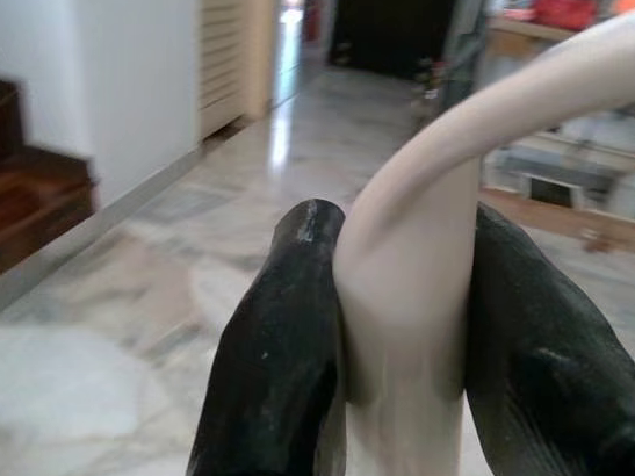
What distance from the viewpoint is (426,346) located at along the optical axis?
2.65 inches

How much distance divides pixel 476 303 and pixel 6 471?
1023mm

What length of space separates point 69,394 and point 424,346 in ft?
3.406

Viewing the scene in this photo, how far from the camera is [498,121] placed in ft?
0.198

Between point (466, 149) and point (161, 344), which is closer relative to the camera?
point (466, 149)

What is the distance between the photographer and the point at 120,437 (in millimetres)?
881

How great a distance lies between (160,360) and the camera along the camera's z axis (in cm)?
102.0

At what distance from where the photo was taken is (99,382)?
95.8 centimetres

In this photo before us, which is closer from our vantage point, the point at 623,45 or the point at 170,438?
the point at 623,45

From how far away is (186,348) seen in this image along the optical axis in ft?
3.465

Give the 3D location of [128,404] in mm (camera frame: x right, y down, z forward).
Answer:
(-367, 323, 929)

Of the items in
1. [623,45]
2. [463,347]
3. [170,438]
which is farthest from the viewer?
[170,438]

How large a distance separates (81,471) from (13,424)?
167 millimetres

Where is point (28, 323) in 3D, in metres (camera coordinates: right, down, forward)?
(-0.635, 0.187, 1.053)

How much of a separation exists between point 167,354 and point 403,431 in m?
1.041

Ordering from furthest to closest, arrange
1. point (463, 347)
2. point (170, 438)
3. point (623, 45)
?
point (170, 438), point (463, 347), point (623, 45)

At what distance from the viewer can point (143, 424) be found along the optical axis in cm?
90.2

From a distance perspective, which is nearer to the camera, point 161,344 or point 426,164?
point 426,164

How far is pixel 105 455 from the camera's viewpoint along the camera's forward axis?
2.810 ft

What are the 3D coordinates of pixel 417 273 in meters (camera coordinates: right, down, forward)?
(0.013, 0.005, 0.061)

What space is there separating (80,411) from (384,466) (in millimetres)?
990

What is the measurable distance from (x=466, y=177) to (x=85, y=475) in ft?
3.204

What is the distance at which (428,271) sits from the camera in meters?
0.061
